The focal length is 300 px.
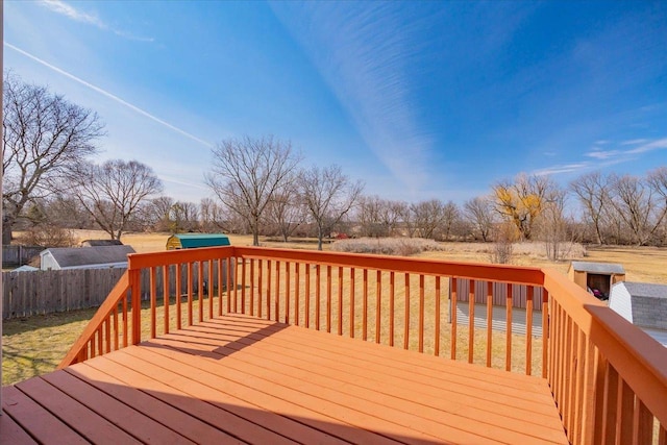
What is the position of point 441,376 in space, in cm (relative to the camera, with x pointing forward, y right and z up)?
(216, 78, -112)

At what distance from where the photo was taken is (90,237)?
62.7ft

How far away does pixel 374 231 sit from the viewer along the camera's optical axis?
23.8m

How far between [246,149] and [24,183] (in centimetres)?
1038

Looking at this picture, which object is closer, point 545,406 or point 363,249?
point 545,406

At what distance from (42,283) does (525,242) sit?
21883 millimetres

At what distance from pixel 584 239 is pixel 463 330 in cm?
1870

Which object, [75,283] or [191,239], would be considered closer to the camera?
[75,283]

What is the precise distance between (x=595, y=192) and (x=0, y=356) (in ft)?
90.7

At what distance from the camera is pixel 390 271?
9.05ft

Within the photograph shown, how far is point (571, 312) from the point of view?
1469mm

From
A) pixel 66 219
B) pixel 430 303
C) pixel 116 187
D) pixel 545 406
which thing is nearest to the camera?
pixel 545 406

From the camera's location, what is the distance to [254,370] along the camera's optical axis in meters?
2.22

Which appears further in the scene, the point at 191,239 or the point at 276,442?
the point at 191,239

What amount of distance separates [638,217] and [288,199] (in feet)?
74.6

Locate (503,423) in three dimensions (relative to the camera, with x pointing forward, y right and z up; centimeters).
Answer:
(164, 94, -111)

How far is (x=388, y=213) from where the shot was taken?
24.8 metres

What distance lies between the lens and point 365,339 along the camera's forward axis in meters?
2.83

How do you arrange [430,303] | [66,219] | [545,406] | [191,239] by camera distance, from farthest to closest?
[66,219] > [191,239] > [430,303] > [545,406]

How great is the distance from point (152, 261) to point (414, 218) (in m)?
24.1

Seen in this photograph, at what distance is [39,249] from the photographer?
14195 mm

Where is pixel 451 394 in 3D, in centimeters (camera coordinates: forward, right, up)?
(194, 77, -112)

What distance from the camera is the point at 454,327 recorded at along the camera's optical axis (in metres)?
2.52
